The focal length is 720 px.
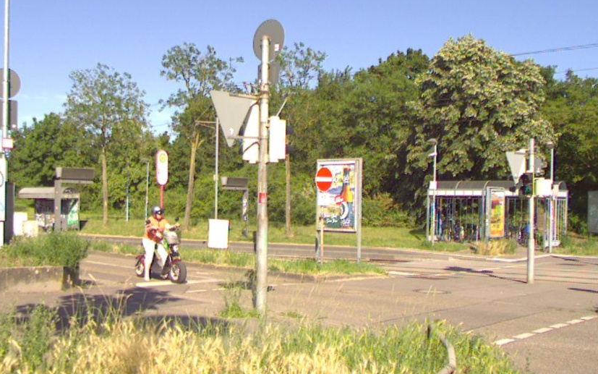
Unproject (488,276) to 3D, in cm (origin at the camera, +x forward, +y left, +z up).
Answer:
(1950, -482, -226)

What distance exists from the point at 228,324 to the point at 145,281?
5.87 metres

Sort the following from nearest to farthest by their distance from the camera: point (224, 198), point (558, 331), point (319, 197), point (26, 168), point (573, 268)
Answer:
point (558, 331) < point (319, 197) < point (573, 268) < point (224, 198) < point (26, 168)

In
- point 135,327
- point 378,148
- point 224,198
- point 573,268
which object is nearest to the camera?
point 135,327

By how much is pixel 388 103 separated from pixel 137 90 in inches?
637

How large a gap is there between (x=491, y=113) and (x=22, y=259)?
101 feet

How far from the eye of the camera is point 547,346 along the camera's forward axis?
9021mm

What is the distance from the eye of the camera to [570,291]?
15670 millimetres

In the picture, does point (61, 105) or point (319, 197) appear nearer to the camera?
point (319, 197)

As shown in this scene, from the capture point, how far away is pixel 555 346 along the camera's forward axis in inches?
359

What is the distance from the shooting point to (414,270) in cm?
2121

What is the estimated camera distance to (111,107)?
42577 millimetres

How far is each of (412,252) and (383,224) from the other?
14.5 metres

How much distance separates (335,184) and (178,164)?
171 feet

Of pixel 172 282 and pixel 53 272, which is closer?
pixel 53 272

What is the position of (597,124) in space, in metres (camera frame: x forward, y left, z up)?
(46.18, -17.57, 3.54)

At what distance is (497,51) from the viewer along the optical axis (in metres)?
41.5

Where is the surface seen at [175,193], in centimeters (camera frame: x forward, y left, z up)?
(6564, 1151, -59)

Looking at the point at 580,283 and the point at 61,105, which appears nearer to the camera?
the point at 580,283

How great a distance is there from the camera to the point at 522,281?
1815cm

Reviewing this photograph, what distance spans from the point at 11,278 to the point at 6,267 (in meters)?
0.19

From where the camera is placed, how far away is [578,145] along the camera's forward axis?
50.1 meters

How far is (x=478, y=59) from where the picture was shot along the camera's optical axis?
1633 inches
